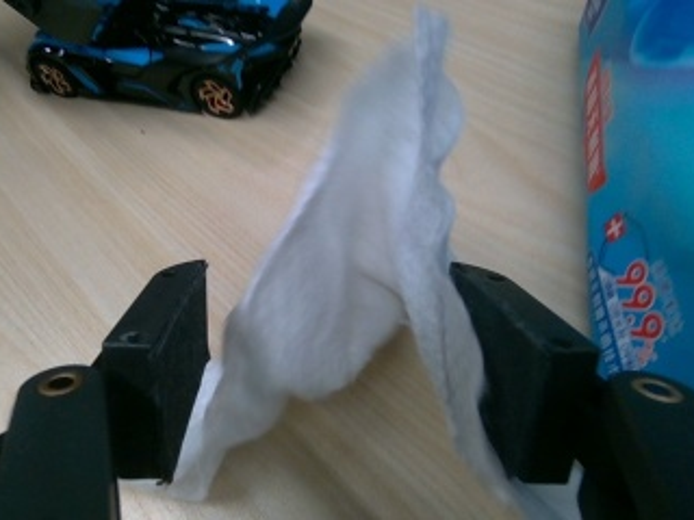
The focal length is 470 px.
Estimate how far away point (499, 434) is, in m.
0.08
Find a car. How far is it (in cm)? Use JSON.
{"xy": [185, 55], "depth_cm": 19.8}
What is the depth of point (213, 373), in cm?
13.5
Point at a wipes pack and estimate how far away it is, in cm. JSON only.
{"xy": [658, 44], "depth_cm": 12.1}
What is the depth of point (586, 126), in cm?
15.9
